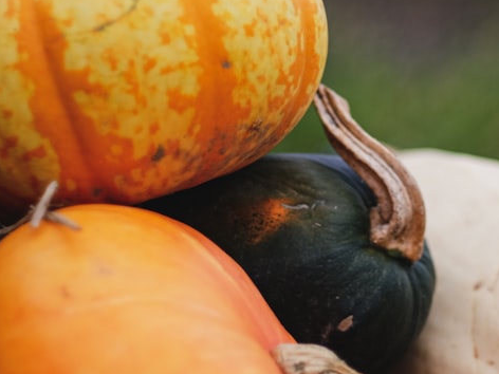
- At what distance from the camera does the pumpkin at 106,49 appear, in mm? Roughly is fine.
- approximately 487 millimeters
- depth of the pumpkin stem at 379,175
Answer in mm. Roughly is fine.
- approximately 550 millimeters
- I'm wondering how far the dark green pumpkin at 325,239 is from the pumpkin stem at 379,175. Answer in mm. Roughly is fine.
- approximately 32 millimeters
